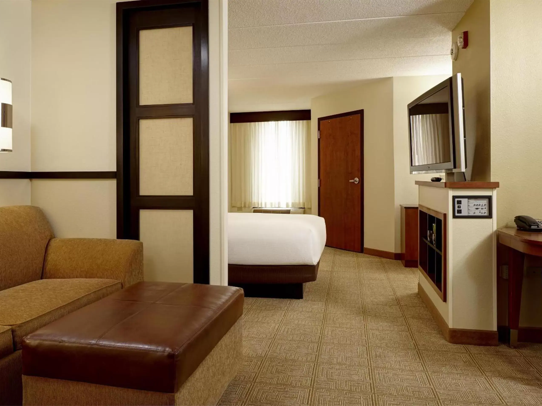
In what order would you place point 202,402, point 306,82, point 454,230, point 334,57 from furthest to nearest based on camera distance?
point 306,82 → point 334,57 → point 454,230 → point 202,402

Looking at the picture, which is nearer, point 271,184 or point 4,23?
point 4,23

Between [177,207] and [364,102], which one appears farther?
[364,102]

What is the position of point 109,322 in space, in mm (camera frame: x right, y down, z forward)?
(-596, 440, 1446)

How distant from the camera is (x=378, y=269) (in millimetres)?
4677

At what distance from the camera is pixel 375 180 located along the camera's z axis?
5.54 metres

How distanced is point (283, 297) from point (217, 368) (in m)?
1.91

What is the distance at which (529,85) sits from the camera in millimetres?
2506

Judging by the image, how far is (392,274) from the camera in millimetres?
4454

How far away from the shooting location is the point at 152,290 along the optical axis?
186 cm

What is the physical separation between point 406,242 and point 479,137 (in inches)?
89.0

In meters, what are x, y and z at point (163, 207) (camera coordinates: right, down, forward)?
(-0.73, 0.03, 2.67)

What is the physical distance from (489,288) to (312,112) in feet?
15.4

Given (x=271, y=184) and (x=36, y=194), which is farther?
(x=271, y=184)

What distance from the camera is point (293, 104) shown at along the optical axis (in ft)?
23.2

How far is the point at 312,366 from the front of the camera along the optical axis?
7.13 ft

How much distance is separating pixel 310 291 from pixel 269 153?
4422 millimetres

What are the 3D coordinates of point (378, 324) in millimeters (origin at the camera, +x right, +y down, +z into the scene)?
(786, 884, 2850)

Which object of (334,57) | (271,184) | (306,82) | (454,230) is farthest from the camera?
(271,184)

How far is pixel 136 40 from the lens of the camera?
8.82 ft

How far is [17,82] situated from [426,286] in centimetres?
347

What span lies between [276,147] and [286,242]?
4.62 meters

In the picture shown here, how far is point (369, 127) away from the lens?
559 centimetres
